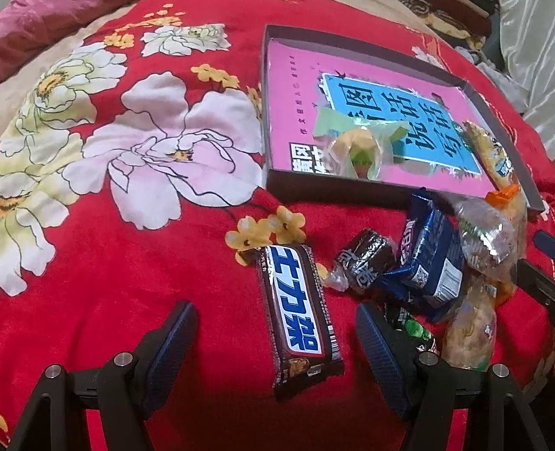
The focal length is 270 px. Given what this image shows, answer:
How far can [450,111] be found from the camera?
0.268 metres

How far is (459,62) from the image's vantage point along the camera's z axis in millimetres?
431

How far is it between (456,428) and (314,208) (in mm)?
180

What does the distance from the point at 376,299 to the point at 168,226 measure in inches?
4.73

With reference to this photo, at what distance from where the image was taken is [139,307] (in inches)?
4.64

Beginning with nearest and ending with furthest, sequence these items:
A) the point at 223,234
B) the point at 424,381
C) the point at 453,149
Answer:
the point at 424,381
the point at 223,234
the point at 453,149

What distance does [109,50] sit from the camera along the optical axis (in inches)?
8.11

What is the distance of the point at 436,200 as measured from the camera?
0.514 feet

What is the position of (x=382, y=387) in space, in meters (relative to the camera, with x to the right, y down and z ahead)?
(0.037, 0.056, 0.076)

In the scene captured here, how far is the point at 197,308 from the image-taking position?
12.2 cm

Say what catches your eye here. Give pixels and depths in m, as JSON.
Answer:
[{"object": "shallow dark box", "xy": [371, 189], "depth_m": 0.149}, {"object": "blanket", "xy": [111, 241], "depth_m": 0.130}, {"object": "blue packet", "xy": [432, 258], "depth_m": 0.135}, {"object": "green-wrapped snack", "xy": [360, 150], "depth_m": 0.159}, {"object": "brown chocolate bar", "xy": [300, 319], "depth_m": 0.116}, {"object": "dark candy", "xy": [367, 261], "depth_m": 0.136}]

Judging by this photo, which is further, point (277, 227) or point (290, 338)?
point (277, 227)

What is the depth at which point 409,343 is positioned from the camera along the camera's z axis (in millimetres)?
80

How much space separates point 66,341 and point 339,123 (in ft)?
0.810

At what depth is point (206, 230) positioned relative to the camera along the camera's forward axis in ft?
0.440

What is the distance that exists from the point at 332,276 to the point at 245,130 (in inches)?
4.73

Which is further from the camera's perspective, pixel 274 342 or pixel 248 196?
pixel 248 196

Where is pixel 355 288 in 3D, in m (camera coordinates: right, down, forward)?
(0.043, 0.034, 0.139)
